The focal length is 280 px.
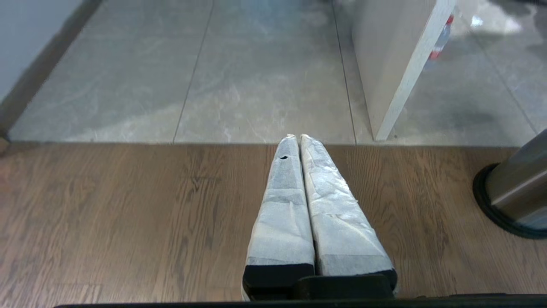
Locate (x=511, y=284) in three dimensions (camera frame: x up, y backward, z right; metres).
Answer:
(-0.306, -0.675, 0.578)

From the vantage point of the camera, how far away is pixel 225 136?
941 millimetres

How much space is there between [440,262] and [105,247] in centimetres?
87.2

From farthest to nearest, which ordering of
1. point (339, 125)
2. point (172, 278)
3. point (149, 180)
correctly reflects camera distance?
1. point (339, 125)
2. point (149, 180)
3. point (172, 278)

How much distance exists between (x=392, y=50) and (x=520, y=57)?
0.796 m

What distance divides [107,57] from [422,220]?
134.5 cm

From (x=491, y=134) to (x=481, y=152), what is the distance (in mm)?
91

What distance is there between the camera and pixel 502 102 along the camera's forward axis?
100.4cm

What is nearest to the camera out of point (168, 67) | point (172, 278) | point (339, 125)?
point (172, 278)

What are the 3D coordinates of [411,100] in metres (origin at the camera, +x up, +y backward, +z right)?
(0.212, -1.014, 0.504)

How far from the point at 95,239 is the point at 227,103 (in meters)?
0.592

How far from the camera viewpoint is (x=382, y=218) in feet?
2.534

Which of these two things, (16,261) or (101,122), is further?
(101,122)

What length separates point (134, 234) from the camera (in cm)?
75.7

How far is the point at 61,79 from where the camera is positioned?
1114 mm

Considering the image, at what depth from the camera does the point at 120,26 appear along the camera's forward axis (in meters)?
1.325

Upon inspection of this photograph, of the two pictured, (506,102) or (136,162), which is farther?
(506,102)

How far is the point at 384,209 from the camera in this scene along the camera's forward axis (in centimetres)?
78.7

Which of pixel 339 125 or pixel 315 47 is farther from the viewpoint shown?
pixel 315 47

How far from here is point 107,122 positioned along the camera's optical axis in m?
0.981

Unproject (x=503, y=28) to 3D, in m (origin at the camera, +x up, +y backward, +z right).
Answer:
(0.592, -1.258, 1.044)

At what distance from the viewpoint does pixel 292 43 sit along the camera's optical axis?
4.011ft

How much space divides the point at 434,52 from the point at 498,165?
1.596 feet
